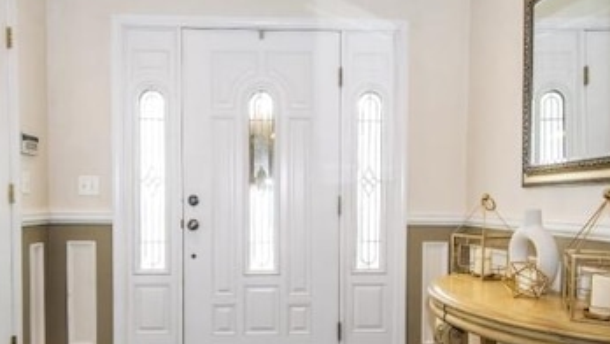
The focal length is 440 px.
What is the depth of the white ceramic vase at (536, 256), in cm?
166.8
